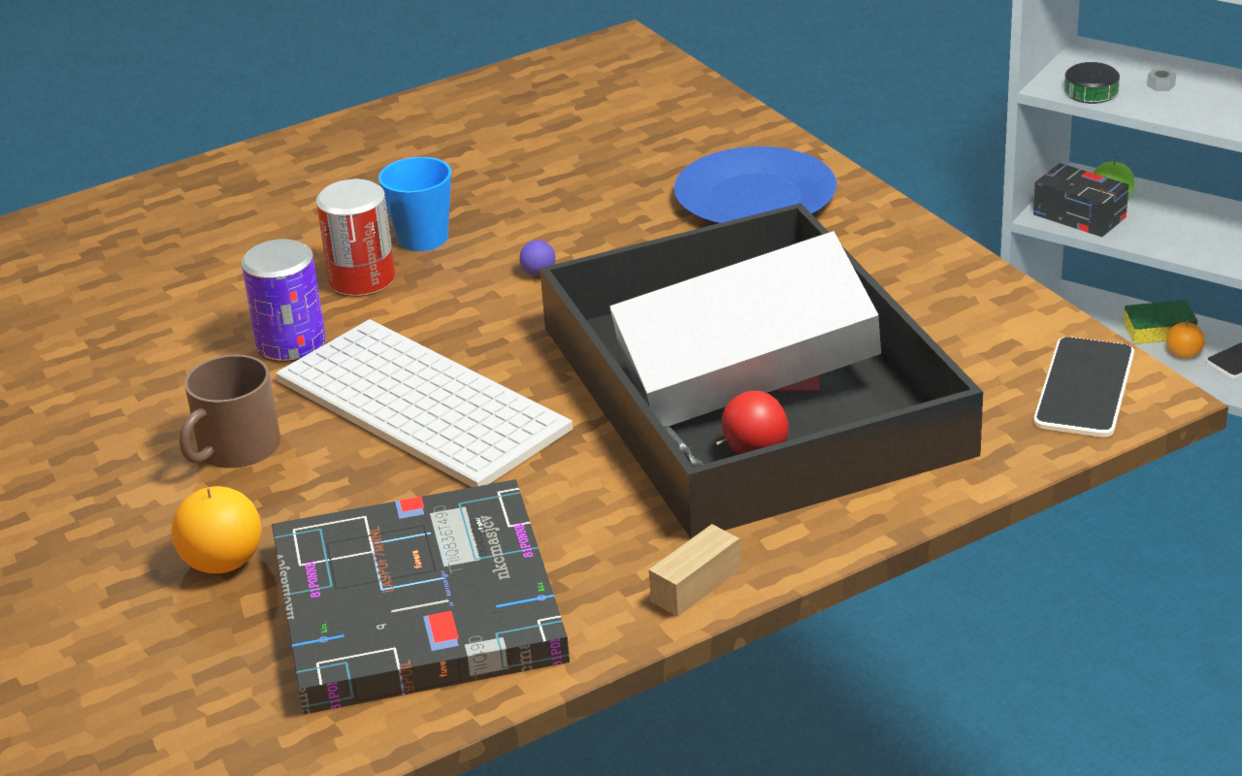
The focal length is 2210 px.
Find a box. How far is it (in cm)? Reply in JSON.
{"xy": [746, 329], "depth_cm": 214.9}
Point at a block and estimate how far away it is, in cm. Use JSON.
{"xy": [695, 569], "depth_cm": 194.0}
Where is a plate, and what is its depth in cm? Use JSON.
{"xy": [753, 182], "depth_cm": 257.3}
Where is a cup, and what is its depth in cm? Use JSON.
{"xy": [418, 201], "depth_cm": 244.6}
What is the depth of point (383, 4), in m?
5.148
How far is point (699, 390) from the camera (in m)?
2.139
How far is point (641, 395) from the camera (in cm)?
217.4
